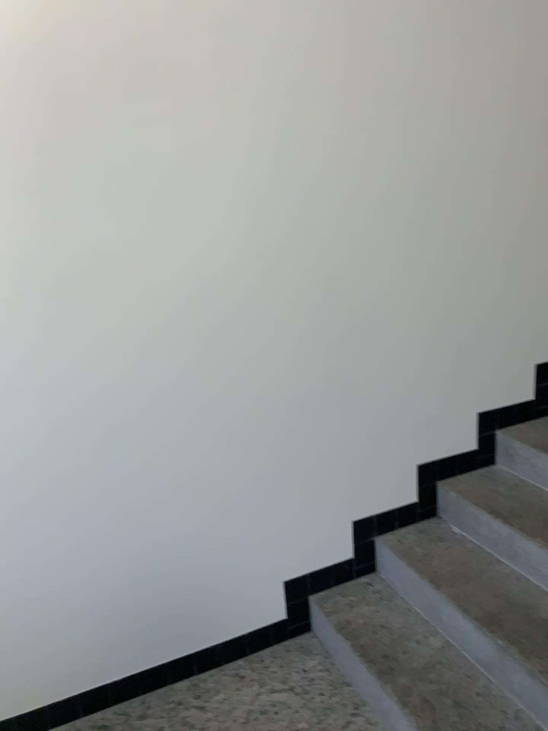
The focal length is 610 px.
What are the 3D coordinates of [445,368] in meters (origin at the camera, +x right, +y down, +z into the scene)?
(0.66, 0.04, 2.34)

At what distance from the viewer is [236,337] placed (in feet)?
6.39

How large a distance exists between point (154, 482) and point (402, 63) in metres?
1.58

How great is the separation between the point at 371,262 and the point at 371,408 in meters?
0.53

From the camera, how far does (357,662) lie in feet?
6.50

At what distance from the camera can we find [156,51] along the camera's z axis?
5.46 ft

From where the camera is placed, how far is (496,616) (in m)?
1.85

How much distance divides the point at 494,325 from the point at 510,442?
0.48 m

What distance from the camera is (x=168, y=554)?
201 cm

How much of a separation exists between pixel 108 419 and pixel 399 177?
4.10 ft

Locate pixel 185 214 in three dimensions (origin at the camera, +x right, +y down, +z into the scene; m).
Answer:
(-0.26, -0.42, 1.79)

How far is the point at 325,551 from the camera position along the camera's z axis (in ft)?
7.48

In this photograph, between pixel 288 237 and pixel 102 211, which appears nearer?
pixel 102 211

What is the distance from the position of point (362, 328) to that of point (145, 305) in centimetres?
77

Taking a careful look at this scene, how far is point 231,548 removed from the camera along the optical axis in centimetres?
211

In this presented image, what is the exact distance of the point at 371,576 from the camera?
2326 mm

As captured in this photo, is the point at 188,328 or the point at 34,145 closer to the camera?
the point at 34,145

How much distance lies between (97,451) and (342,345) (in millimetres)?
886

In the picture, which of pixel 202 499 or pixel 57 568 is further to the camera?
pixel 202 499

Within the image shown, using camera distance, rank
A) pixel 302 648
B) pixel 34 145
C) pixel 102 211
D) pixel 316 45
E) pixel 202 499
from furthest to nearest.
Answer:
pixel 302 648, pixel 202 499, pixel 316 45, pixel 102 211, pixel 34 145

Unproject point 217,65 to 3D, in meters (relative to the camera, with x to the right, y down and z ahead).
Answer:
(-0.16, -0.83, 1.74)

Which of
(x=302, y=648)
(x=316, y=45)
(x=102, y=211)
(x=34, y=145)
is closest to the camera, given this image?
(x=34, y=145)

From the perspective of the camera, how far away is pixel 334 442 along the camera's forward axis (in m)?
2.19
